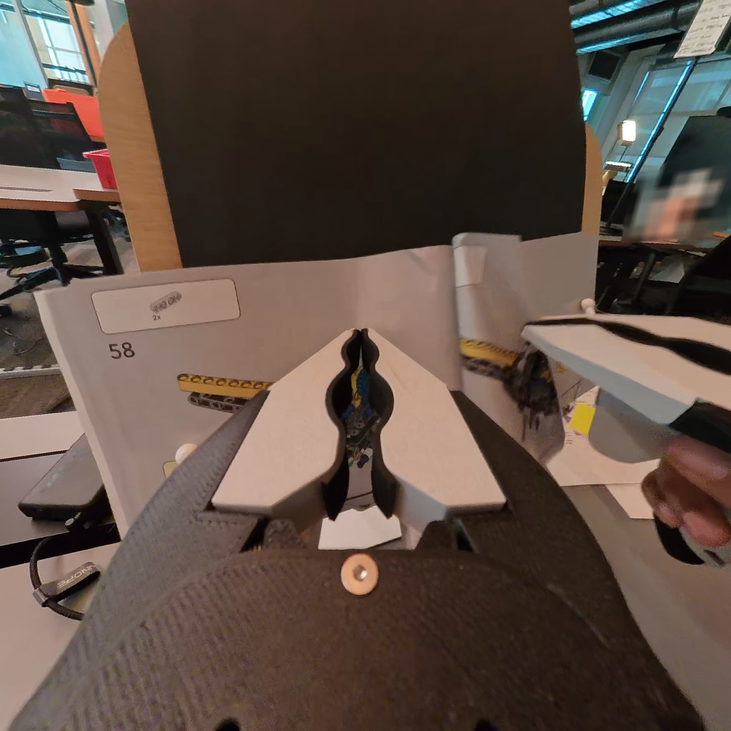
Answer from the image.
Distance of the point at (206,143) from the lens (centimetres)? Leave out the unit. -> 12.1
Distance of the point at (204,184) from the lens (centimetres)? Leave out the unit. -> 12.2
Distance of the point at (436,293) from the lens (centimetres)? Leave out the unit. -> 15.2
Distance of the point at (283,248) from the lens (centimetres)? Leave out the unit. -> 13.7
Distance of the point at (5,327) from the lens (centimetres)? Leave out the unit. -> 161.7
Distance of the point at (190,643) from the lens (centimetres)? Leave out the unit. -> 4.3
